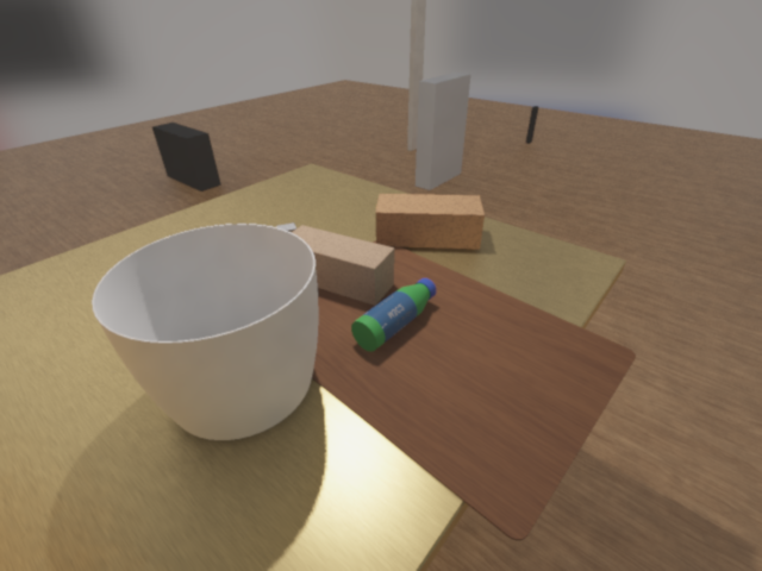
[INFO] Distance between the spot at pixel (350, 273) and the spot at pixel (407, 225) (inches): 6.8
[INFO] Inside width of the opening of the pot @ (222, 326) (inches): 7.6
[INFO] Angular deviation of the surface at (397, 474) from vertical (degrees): 90
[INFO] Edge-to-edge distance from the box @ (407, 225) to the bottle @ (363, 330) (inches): 5.5
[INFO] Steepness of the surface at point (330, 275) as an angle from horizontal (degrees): 90
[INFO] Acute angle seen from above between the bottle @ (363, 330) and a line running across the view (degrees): 49
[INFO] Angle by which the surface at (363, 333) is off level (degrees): 89
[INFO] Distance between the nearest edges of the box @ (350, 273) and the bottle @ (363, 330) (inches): 1.0
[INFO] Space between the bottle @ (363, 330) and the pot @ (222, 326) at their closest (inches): 2.0
